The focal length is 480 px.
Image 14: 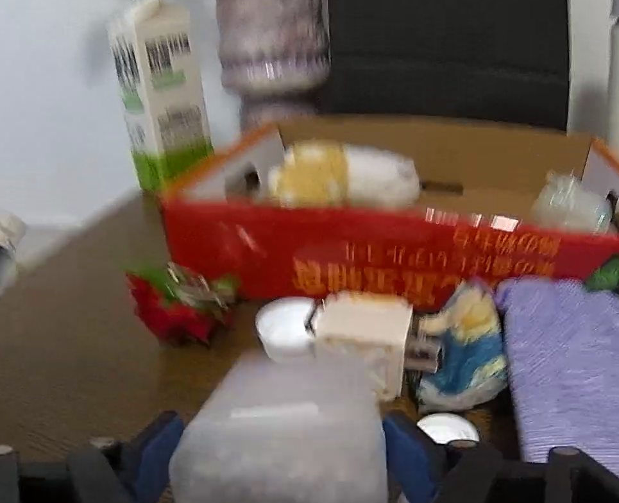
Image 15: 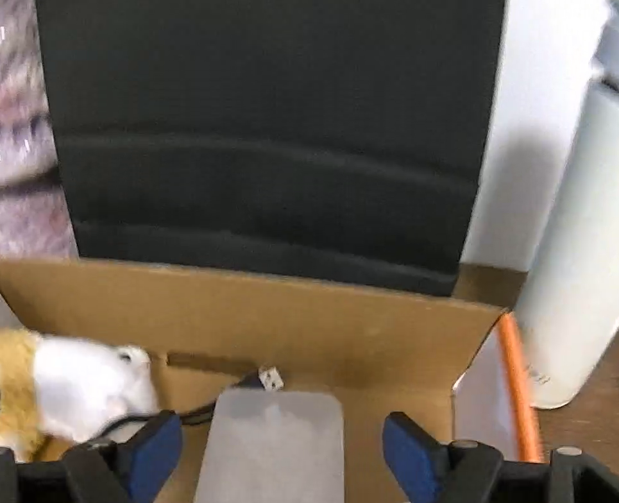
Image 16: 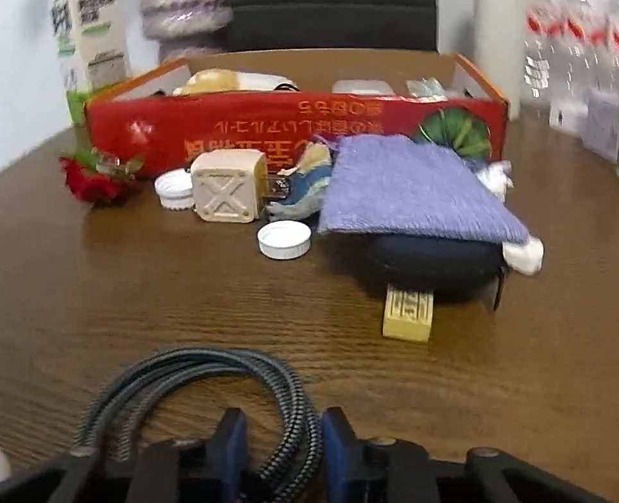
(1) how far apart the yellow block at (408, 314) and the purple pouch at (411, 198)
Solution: The yellow block at (408, 314) and the purple pouch at (411, 198) are 2.3 in apart.
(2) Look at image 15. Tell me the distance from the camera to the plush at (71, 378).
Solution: In camera coordinates, the plush at (71, 378) has a depth of 8.4 in.
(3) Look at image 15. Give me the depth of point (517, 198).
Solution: Point (517, 198) has a depth from the camera of 13.7 in.
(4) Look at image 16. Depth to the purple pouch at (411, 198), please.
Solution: Measured from the camera, the purple pouch at (411, 198) is 9.1 in away.
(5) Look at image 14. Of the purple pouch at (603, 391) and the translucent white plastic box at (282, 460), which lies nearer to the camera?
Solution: Comparing how far the purple pouch at (603, 391) and the translucent white plastic box at (282, 460) are from the camera, the nearer is the translucent white plastic box.
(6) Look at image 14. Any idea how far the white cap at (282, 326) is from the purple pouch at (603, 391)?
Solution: The vector from the white cap at (282, 326) to the purple pouch at (603, 391) has a length of 6.4 in.
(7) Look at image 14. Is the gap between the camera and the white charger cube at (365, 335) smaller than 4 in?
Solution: no
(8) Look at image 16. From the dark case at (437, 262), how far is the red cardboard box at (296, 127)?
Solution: distance from the dark case at (437, 262) to the red cardboard box at (296, 127) is roughly 6.8 in
